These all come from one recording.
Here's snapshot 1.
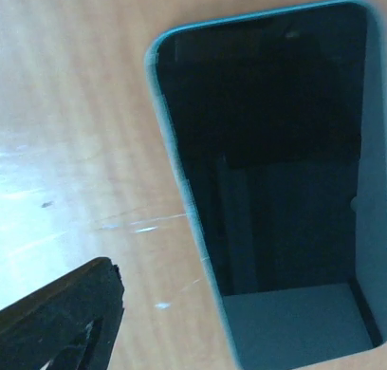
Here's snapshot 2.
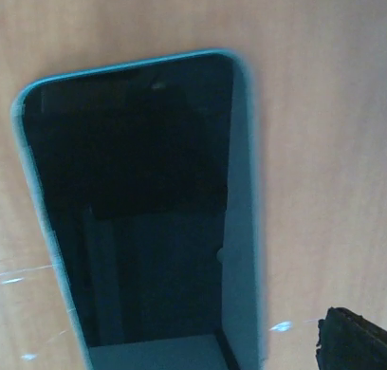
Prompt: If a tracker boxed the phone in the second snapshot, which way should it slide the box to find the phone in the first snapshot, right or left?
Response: right

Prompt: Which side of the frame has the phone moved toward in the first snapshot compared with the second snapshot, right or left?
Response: right

